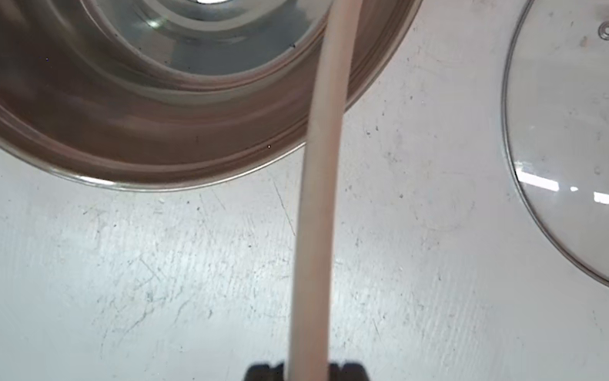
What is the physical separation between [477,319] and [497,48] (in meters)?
0.171

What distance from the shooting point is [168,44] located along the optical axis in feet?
1.107

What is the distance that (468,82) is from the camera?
32.8cm

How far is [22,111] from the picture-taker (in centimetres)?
24.9

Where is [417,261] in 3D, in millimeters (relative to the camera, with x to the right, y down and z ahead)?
(77, 42, 359)

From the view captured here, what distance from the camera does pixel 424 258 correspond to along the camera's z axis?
0.359m

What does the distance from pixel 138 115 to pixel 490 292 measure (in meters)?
0.251

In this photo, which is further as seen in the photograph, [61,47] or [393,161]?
[393,161]

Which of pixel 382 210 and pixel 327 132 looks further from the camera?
pixel 382 210

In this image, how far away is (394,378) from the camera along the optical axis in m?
0.381

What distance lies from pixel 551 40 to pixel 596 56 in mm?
30

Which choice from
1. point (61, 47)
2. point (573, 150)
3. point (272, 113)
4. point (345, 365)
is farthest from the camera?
point (573, 150)

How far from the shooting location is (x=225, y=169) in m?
0.232

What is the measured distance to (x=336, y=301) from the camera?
1.218 feet

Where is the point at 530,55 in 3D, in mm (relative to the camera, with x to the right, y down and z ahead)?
(146, -81, 319)

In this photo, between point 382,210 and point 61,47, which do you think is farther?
point 382,210

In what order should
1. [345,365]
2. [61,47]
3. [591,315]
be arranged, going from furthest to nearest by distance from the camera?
[591,315], [61,47], [345,365]

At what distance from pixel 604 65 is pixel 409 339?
213 millimetres

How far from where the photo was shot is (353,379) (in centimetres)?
9.3

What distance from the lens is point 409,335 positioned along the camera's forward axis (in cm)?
37.3

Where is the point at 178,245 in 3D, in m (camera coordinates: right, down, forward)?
(-0.087, 0.033, 0.371)

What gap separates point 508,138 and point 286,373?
28.6cm

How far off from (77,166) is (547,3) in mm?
284
